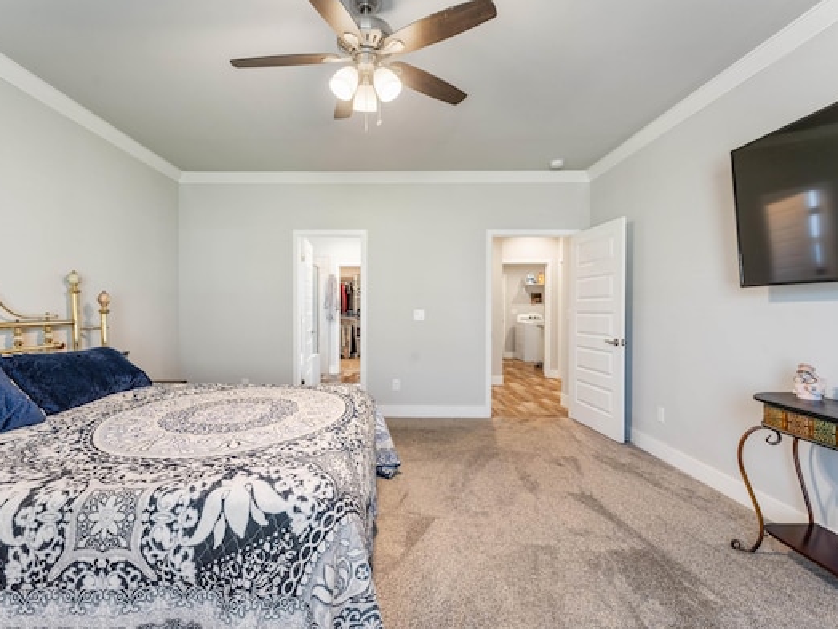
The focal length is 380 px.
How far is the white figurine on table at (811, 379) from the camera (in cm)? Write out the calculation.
Edge pixels: (809, 364), (809, 400)
Actual size ≈ 16.6 cm
Size in pixels = 400 − 364 = 36 px
Depth = focal length × actual size ÷ size in pixels = 380 × 16.6 ÷ 36 = 175.2 cm
